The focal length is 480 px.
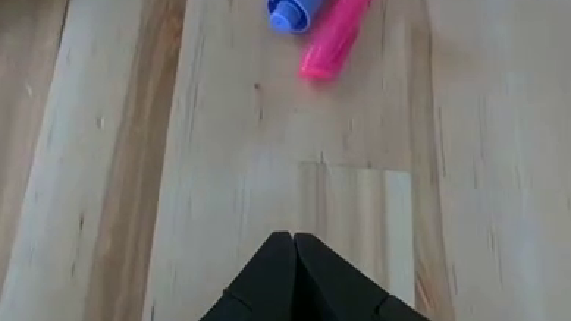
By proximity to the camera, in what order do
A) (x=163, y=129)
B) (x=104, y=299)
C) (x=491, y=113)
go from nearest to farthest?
(x=104, y=299)
(x=163, y=129)
(x=491, y=113)

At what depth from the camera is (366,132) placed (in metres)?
0.178

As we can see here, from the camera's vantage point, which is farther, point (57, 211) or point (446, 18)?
point (446, 18)

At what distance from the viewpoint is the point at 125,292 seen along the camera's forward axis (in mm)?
146

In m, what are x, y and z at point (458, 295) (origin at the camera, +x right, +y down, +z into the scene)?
(0.058, 0.045, 0.161)

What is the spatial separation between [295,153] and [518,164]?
3.31 inches

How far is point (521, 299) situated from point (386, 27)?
4.45 inches

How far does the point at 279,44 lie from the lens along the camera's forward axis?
0.186 m

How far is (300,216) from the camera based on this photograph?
163mm

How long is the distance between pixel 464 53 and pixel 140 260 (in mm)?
148

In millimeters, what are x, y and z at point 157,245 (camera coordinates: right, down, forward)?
(-42, 28, 153)

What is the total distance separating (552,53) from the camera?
0.203 metres

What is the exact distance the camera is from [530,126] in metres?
0.189

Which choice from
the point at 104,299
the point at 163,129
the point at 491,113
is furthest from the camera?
the point at 491,113

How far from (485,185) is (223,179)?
95 millimetres

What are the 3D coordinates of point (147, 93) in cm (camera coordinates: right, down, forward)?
(-5.0, -2.5, 17.1)

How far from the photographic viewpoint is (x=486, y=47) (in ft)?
0.653

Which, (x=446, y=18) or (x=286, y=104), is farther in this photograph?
(x=446, y=18)

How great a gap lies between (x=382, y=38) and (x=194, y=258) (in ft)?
0.371

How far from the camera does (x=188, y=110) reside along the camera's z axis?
17.1 centimetres

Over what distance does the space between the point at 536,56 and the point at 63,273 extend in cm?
19.7

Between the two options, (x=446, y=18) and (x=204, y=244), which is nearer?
(x=204, y=244)

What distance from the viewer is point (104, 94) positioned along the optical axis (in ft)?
0.553
